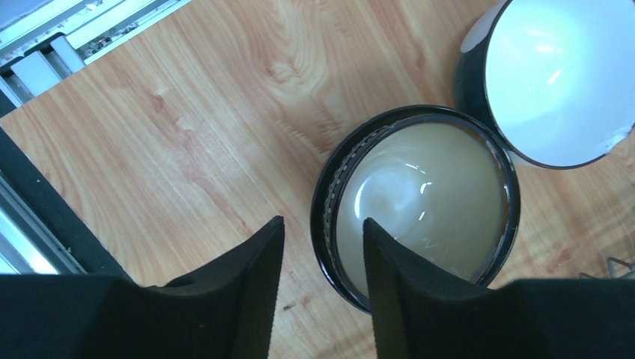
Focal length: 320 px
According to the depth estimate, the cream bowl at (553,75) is 228 mm from the camera.
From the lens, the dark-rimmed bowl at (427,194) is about 209 mm away.
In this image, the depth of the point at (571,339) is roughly 30 mm.
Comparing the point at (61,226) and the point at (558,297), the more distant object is the point at (61,226).
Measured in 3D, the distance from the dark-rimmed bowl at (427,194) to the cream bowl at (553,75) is 130 mm.
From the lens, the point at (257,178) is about 227 mm away.
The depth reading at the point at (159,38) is 206 mm.
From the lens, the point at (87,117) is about 206 mm away.
